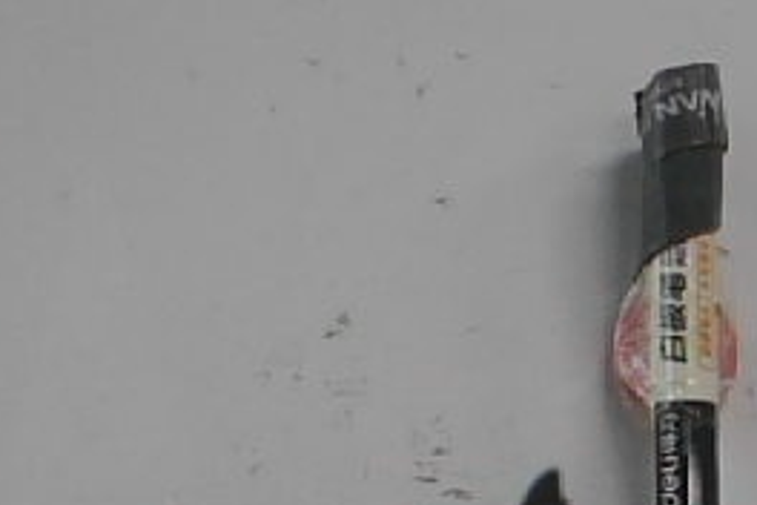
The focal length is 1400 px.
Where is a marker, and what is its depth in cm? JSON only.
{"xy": [672, 337], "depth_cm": 31.9}
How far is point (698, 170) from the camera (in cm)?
32.5
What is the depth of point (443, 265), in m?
0.35
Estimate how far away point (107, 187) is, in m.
0.35
